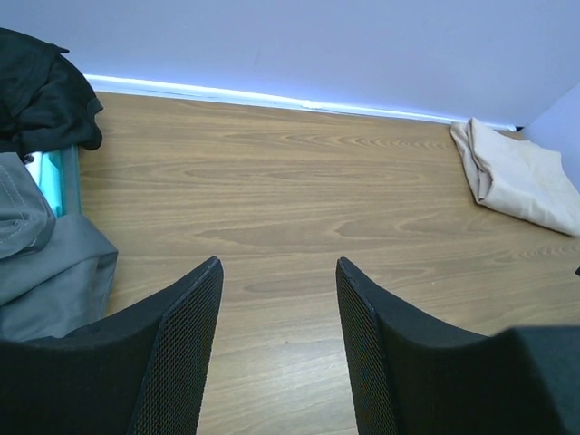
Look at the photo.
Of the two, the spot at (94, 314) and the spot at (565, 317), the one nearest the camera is the spot at (94, 314).
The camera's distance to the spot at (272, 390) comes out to 36 cm.
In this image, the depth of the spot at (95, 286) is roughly 30 cm.
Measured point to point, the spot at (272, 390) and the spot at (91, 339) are 33 cm apart.
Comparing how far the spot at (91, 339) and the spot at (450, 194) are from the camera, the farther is the spot at (450, 194).
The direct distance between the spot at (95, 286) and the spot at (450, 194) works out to 55 cm.
